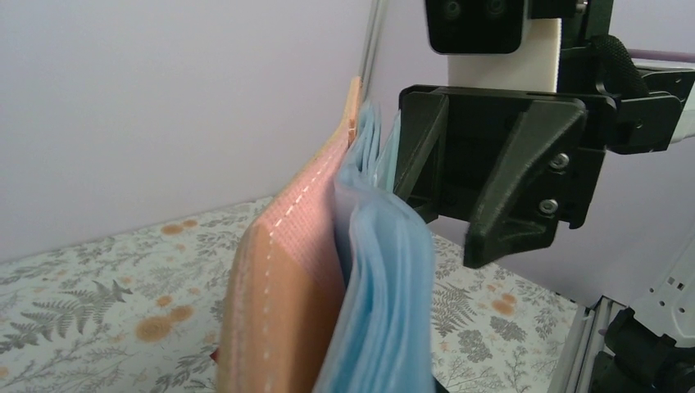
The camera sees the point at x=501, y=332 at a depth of 0.602 metres.
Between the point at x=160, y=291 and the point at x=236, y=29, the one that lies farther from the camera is the point at x=236, y=29.
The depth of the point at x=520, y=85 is 0.173 metres.
